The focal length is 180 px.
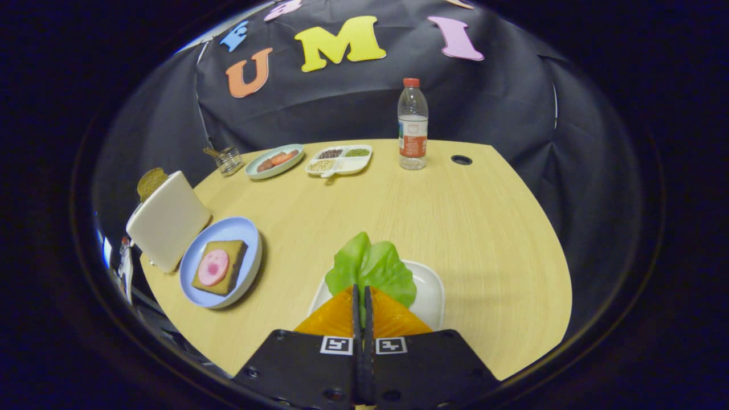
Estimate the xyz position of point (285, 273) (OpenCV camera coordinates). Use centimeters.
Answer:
(-11.4, 10.1, 21.6)

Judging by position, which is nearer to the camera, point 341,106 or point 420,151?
point 420,151

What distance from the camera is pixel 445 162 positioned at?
1.332ft

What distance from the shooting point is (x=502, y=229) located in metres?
0.234

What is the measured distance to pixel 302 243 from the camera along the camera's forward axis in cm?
25.9

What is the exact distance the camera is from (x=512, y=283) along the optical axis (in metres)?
0.161

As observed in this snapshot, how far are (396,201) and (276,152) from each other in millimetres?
486

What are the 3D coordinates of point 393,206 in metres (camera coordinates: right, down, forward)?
(0.039, -0.005, 0.307)

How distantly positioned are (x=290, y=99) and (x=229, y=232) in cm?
65.5

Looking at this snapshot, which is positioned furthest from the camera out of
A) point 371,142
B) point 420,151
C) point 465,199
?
point 371,142

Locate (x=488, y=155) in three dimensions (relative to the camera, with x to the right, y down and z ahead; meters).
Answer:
(0.343, -0.177, 0.423)

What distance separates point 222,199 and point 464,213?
1.950 feet

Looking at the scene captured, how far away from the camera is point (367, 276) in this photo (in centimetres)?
14.9

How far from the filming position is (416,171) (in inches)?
15.23

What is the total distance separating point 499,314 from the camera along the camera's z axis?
0.438 ft

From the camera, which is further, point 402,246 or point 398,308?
point 402,246

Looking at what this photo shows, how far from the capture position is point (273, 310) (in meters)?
0.169

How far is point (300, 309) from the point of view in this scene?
173mm

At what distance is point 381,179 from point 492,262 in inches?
10.80

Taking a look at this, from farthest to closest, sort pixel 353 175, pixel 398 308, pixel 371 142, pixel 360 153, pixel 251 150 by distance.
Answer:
pixel 251 150, pixel 371 142, pixel 360 153, pixel 353 175, pixel 398 308

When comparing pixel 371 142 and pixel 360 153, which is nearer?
pixel 360 153

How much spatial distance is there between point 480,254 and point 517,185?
0.822ft

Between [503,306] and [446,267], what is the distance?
0.101 metres
